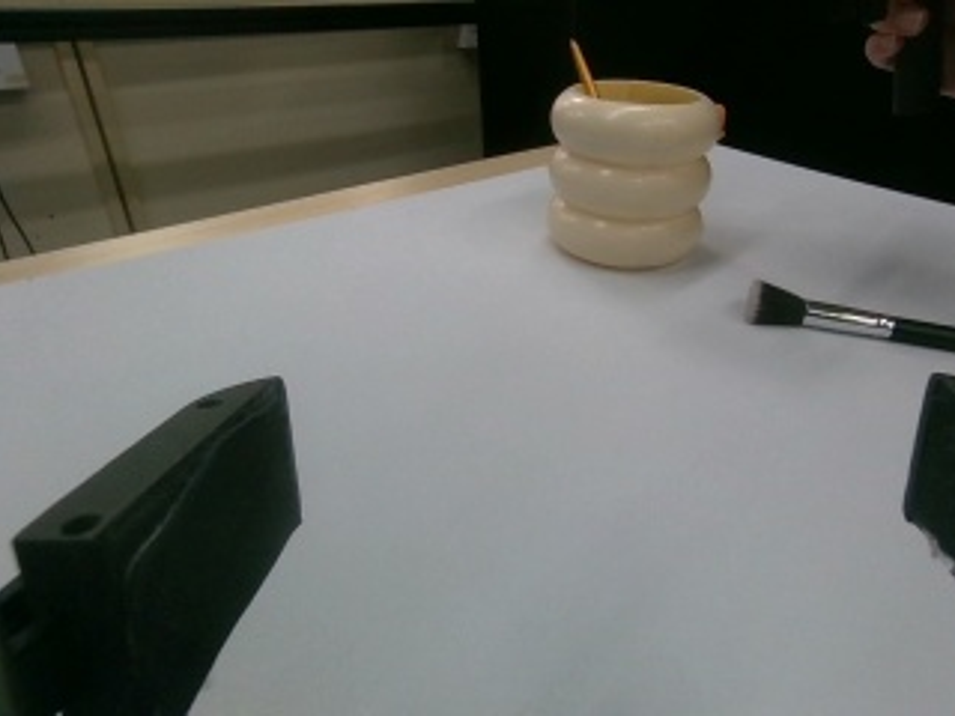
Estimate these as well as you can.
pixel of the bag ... can't see any bag
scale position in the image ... not in view
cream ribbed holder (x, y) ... <631, 171>
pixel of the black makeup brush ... <887, 323>
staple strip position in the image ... not in view
